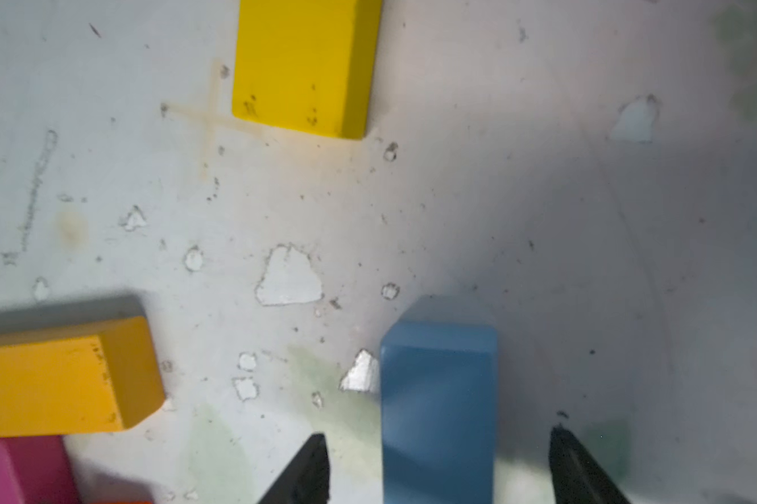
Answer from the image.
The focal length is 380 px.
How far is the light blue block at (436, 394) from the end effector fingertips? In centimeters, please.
1.2 centimeters
